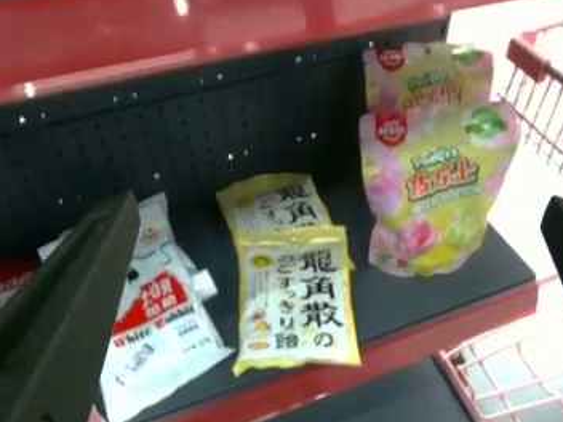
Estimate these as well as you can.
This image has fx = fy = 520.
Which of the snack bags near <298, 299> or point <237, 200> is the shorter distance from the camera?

snack bags near <298, 299>

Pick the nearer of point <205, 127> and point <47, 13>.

point <47, 13>

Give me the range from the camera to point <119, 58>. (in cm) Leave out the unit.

24.4

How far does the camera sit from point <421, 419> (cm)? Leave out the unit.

87.7

